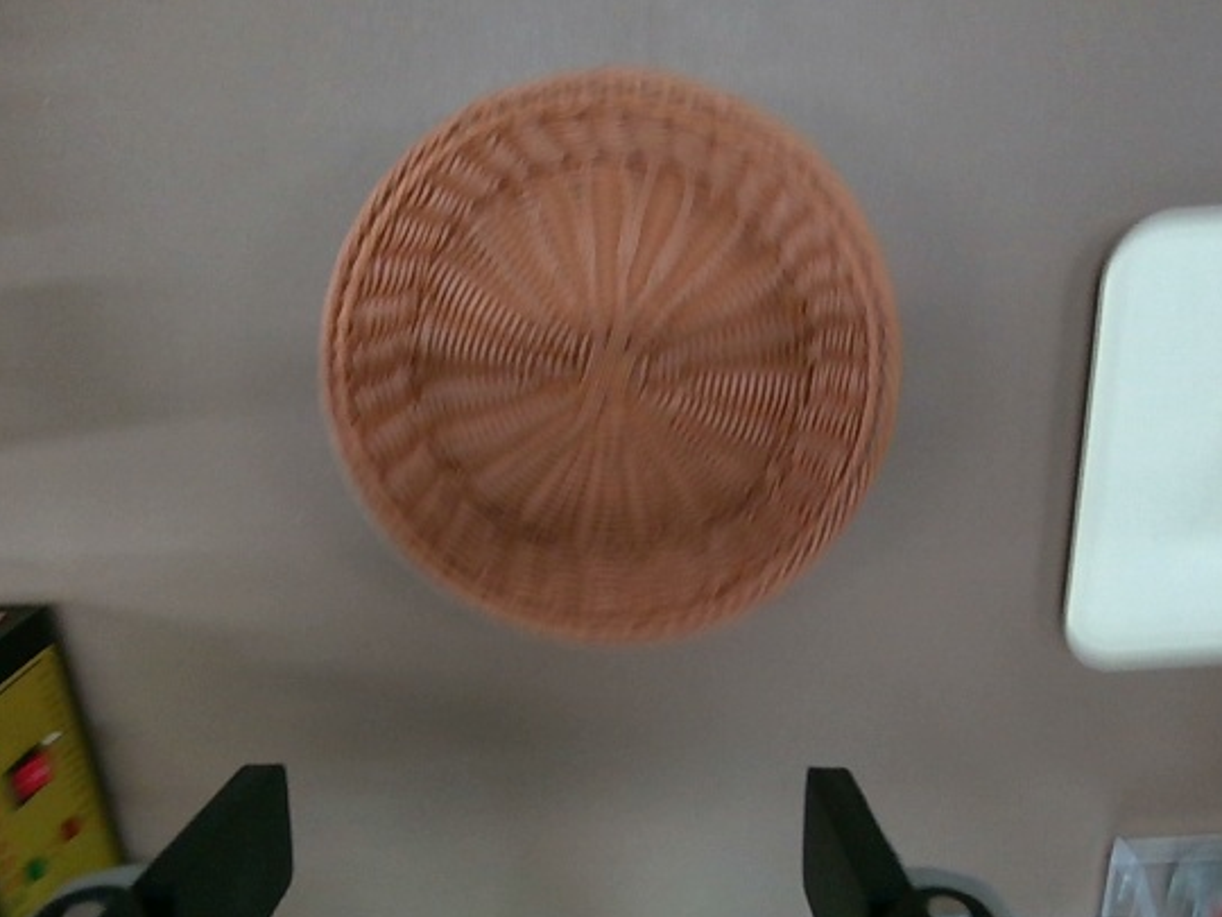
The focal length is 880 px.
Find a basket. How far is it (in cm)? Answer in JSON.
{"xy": [609, 333], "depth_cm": 48.1}
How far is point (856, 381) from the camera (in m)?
0.450
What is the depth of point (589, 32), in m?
0.441
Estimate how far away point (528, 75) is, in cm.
44.7
